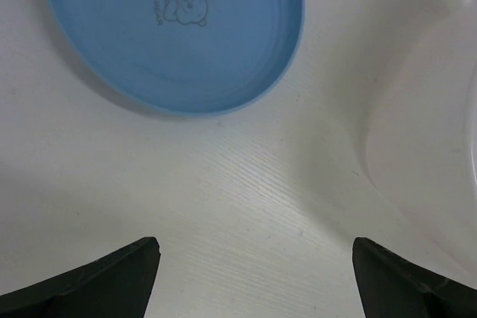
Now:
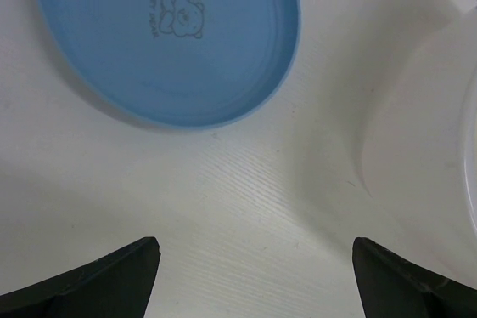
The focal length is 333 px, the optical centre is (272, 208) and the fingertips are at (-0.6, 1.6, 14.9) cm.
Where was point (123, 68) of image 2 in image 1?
[127, 55]
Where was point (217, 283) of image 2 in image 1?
[221, 272]
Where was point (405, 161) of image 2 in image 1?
[410, 150]
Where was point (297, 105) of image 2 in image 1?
[301, 93]
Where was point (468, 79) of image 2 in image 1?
[472, 70]
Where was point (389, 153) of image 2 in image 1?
[393, 142]
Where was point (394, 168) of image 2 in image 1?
[398, 157]
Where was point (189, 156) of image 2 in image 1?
[193, 144]
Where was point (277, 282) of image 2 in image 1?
[281, 271]
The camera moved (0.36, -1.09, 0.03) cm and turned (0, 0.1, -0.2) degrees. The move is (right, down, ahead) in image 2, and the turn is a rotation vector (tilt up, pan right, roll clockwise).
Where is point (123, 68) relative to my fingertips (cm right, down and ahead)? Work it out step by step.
Match in image 1: (127, 55)
Lens distortion: small
Without the rotation = (127, 55) rotated by (0, -0.1, 0.2) degrees = (127, 54)
Disparity in y = 54 - 68 = -14 px
Pixels from centre = 54 - 208 = -154 px
Depth = (focal length · move down - pixels from centre · move ahead) / disparity = (333 · (-1.09) - (-154) · 0.03) / (-14) = (-362.97 - (-4.62)) / (-14) = -358.35 / (-14) = 25.6 cm
Right of the camera ≈ -11.7 cm
Down from the camera ≈ -10.9 cm
Offset = (right, down, depth) - fingertips = (-11.7, -10.9, 25.6) - (-0.6, 1.6, 14.9) = (-11.1, -12.5, 10.7) cm
Would the fingertips close on that exact spot? no
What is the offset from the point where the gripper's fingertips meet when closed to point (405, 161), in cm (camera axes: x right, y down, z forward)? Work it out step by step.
Match in image 1: (410, 150)
Lens distortion: small, but the point shifts too little to triangulate reliably
Estimated depth ≈ 26.8 cm
Right of the camera = (x - centre x) · depth / focal length = (405 - 272) · 26.8 / 333 = 10.7 cm
Down from the camera = (y - centre y) · depth / focal length = (161 - 208) · 26.8 / 333 = -3.8 cm
Offset = (right, down, depth) - fingertips = (10.7, -3.8, 26.8) - (-0.6, 1.6, 14.9) = (11.3, -5.4, 11.9) cm
Would the fingertips close on that exact spot? no
